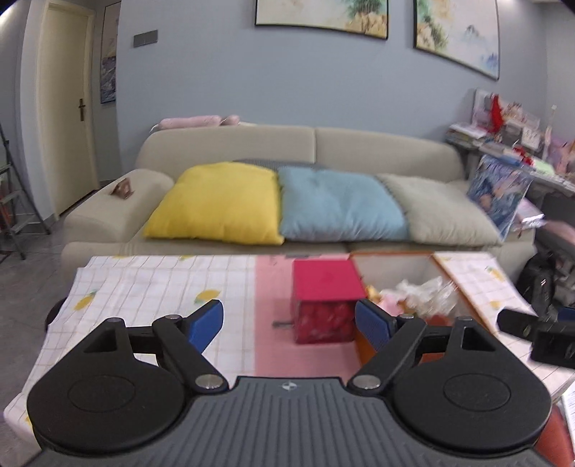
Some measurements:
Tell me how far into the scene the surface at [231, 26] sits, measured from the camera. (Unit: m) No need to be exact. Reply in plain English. It's 1.14 m away.
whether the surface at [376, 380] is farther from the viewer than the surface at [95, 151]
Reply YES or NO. NO
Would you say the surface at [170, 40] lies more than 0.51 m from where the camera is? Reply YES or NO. YES
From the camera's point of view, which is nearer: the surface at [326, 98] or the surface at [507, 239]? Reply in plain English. Pretty sure it's the surface at [507, 239].
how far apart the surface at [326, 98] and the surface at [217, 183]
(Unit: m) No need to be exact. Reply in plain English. They're about 0.94 m apart.
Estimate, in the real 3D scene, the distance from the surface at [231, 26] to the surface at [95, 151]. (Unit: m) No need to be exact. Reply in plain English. They're about 2.20 m apart.
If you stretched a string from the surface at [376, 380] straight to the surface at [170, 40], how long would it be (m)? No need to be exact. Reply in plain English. approx 1.77 m
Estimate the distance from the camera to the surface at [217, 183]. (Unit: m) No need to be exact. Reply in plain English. Around 0.87 m.
